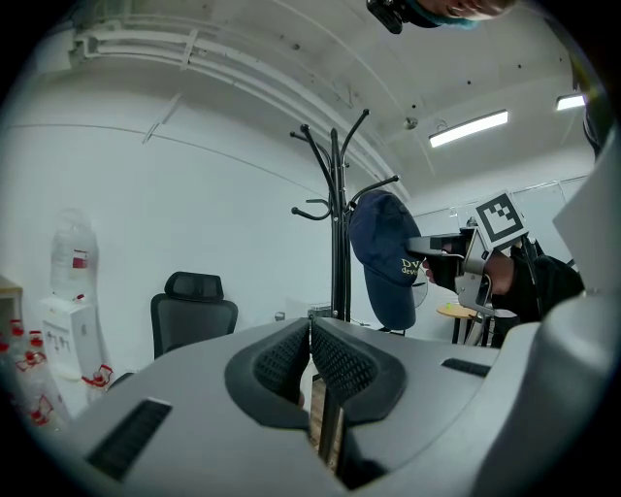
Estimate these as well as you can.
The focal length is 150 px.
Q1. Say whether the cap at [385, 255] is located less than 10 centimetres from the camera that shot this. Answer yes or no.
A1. No.

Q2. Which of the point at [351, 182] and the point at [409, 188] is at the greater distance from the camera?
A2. The point at [409, 188].

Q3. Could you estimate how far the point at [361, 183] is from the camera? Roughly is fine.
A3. Approximately 279 centimetres.

